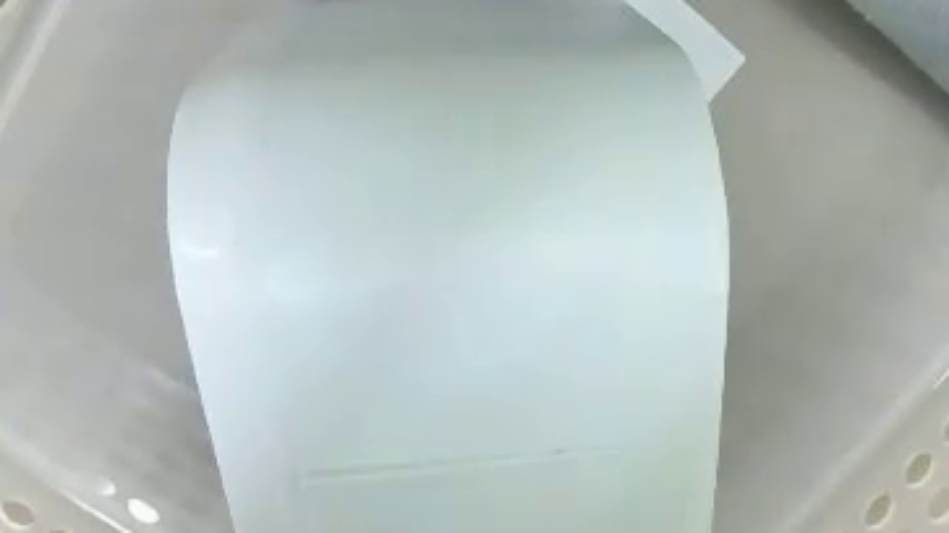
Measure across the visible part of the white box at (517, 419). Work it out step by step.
Real size ≈ 4.3 cm
Endpoints: (214, 437), (720, 408)
Size in pixels = √((720 − 214)² + (437 − 408)²) = 507 px
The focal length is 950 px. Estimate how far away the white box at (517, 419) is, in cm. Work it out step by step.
Distance = focal length × real size / size in pixels = 950 × 4.3 / 507 = 8.1 cm
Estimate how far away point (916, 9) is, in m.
0.117
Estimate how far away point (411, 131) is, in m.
0.075
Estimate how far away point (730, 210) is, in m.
0.170
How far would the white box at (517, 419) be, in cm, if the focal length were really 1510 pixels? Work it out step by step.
Distance = focal length × real size / size in pixels = 1510 × 4.3 / 507 = 12.8 cm
